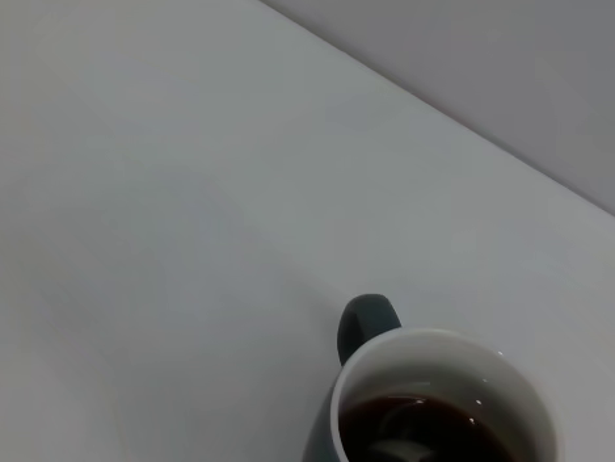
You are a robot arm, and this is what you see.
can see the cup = Yes
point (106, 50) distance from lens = 54 centimeters
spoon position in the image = Not in frame
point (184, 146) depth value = 48 centimeters
